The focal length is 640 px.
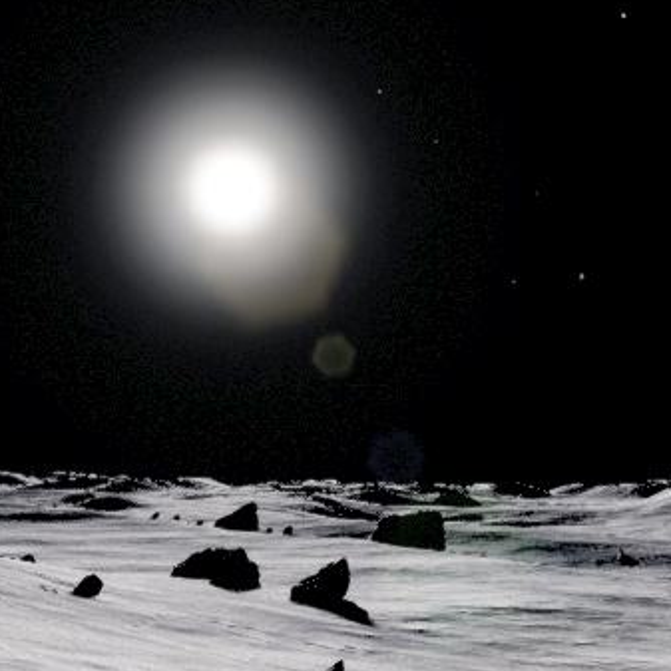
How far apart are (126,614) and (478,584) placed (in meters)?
29.3

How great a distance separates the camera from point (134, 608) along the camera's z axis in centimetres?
1720

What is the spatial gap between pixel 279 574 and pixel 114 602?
32.9m

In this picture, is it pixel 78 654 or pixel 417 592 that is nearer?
pixel 78 654

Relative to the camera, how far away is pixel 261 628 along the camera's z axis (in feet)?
58.9

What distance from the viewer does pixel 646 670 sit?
1781 cm

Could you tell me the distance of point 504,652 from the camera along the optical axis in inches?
761

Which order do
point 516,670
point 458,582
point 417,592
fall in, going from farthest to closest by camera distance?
point 458,582, point 417,592, point 516,670

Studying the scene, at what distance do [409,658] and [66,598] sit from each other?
29.7ft

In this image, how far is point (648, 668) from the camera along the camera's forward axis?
18087 mm

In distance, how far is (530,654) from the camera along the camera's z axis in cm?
1922

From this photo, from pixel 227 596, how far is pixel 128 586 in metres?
4.96

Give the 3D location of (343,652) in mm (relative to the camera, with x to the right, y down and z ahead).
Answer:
(225, 8399, 15766)

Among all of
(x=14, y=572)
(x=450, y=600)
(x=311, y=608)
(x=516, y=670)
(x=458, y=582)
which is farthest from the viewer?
(x=458, y=582)

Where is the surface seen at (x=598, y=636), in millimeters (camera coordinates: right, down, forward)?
(10254, 11908, 23216)

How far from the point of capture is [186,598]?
22.3 metres

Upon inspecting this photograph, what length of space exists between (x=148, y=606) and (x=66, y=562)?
160 feet

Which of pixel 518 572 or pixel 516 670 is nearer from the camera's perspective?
pixel 516 670

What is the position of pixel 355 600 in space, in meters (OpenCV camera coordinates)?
(1.03, 13.46, 30.33)

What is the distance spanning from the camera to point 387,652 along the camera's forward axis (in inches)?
654

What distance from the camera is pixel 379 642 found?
18.4 metres

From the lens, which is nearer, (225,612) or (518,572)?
(225,612)

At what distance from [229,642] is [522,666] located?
8355 mm
